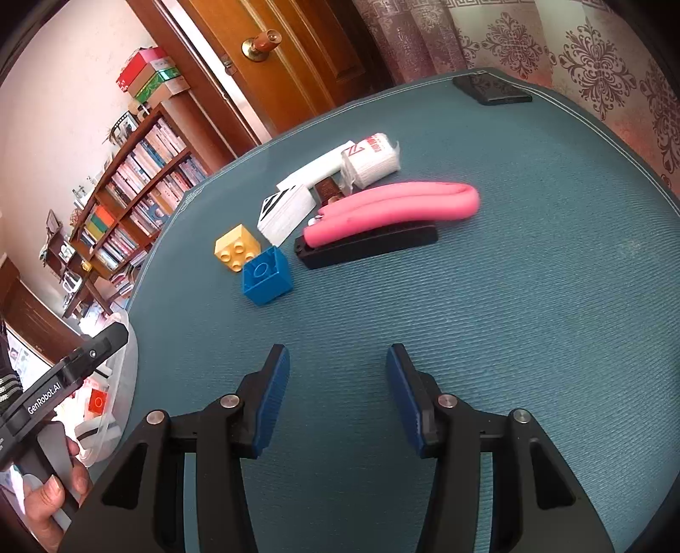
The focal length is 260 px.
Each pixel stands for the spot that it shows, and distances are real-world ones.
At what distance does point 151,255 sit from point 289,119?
43.2 cm

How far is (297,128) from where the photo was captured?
1.500 feet

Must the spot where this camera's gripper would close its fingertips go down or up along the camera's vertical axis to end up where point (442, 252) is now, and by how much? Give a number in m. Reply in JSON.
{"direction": "up", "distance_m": 0.055}

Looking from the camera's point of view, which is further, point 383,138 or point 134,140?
point 134,140

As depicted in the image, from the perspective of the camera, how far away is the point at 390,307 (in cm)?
14.4

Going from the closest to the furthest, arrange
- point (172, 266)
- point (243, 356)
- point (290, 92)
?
point (243, 356) < point (172, 266) < point (290, 92)

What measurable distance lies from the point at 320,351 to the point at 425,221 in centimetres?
9.9

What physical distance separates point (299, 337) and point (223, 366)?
0.068m

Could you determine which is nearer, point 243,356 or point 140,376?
point 243,356

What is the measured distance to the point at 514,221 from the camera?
0.134 metres

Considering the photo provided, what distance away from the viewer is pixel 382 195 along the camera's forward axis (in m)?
0.158

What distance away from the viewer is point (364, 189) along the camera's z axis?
0.212 m

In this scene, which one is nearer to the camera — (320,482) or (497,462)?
(497,462)

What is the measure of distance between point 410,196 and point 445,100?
0.885ft

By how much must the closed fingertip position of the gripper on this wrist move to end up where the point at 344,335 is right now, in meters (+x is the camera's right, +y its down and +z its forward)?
(0.004, -0.007, 0.018)

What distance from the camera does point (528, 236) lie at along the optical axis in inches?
4.89

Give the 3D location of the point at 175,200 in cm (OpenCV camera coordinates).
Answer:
(-86.7, -44.7, 117.6)

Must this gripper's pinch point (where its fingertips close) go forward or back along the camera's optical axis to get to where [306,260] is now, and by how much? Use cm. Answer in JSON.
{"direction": "forward", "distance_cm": 5.4}

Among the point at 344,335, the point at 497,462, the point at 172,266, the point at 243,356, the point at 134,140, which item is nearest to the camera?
the point at 497,462

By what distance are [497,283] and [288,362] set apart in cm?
11.4

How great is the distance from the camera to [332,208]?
16.9 cm

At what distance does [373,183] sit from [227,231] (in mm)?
192

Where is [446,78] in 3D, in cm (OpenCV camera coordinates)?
(20.8, -38.5, 34.4)

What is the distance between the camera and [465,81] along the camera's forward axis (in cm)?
28.7

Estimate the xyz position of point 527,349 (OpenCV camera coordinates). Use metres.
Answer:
(0.090, 0.031, 0.095)

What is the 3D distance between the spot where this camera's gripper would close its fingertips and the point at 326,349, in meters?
0.019

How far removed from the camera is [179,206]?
1.786 feet
